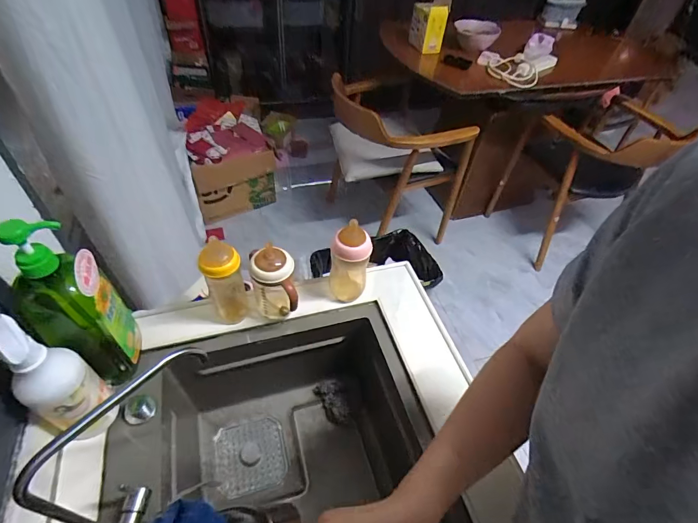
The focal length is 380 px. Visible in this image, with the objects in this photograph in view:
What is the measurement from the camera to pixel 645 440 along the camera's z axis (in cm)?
21.9

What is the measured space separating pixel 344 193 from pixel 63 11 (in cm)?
161.4

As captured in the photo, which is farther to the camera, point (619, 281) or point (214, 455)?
point (214, 455)

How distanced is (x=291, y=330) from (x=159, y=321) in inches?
8.85

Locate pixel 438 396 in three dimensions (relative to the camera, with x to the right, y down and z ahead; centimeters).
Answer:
(15.6, 23.6, 67.0)

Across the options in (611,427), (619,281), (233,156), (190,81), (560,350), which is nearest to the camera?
(611,427)

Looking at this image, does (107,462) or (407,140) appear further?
(407,140)

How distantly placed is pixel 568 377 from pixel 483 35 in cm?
170.9

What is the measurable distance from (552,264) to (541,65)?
35.19 inches

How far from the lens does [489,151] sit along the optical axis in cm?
178.3

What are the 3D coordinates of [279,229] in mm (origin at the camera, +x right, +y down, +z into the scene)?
(-352, -162, 1942)

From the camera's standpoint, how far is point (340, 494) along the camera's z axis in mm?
693

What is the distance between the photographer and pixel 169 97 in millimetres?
1843

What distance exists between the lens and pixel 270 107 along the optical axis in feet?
7.955

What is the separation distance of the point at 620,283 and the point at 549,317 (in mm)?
165

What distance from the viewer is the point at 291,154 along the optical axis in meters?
2.261

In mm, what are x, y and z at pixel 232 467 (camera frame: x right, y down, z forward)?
(-213, 377, 701)

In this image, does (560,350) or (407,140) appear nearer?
(560,350)

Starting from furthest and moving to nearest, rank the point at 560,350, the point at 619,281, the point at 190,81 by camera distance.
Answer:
1. the point at 190,81
2. the point at 560,350
3. the point at 619,281

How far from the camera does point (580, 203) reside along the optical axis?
2007 millimetres

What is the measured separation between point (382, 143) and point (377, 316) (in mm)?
961

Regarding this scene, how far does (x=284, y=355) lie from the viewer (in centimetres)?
70.1

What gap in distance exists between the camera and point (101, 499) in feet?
1.589
